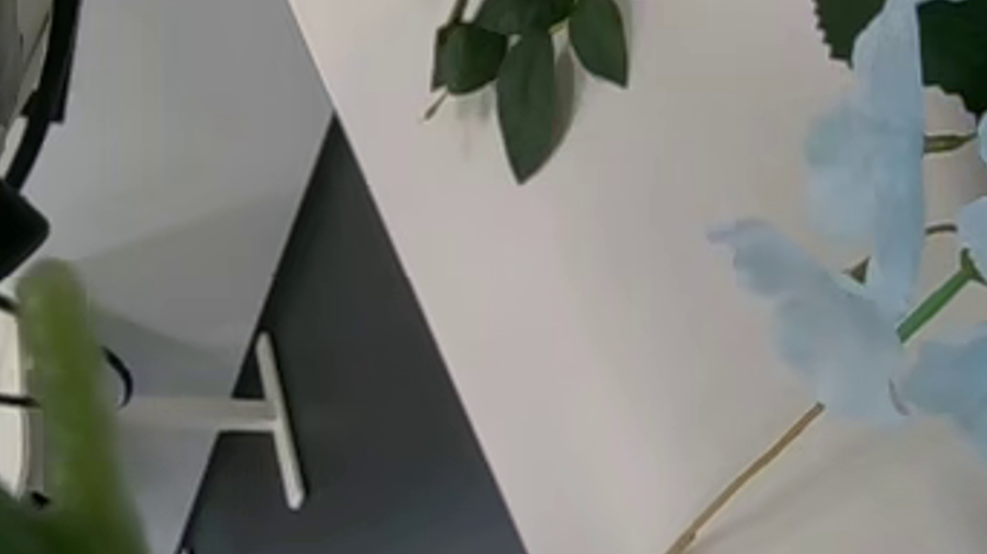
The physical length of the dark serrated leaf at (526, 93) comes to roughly 69mm.
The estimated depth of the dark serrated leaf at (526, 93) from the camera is 549mm.
